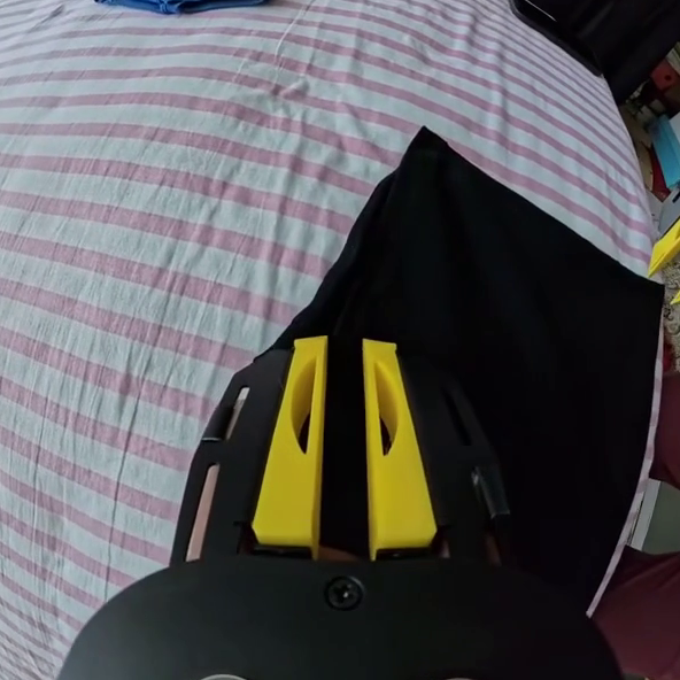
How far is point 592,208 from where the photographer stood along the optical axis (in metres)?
0.239

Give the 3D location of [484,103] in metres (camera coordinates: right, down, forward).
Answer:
(0.132, -0.214, 0.230)

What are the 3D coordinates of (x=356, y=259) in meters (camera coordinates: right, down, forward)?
(0.010, -0.047, 0.182)

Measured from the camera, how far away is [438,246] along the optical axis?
19.3cm

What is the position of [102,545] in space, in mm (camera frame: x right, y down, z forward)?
(-154, 133, 149)

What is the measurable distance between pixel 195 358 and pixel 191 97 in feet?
0.654

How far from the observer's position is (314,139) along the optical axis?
0.665 ft

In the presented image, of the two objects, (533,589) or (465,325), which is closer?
(533,589)

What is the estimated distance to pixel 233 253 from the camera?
0.185 m

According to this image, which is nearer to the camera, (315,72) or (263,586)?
(263,586)

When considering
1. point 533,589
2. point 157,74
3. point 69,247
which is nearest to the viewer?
point 533,589

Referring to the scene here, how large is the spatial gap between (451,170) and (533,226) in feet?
0.240

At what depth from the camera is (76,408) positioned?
158 mm

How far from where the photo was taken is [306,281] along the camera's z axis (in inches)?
7.50

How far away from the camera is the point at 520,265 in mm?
204

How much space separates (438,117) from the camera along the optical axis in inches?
8.68

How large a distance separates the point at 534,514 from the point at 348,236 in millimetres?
232

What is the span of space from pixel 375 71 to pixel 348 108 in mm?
55

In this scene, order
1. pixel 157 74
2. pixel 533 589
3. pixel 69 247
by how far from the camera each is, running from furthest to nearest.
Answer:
1. pixel 157 74
2. pixel 69 247
3. pixel 533 589

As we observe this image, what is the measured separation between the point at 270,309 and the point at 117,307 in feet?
0.317

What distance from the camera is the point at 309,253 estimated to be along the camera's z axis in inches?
7.60

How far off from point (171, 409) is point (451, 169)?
0.787 ft

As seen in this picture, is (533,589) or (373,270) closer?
(533,589)
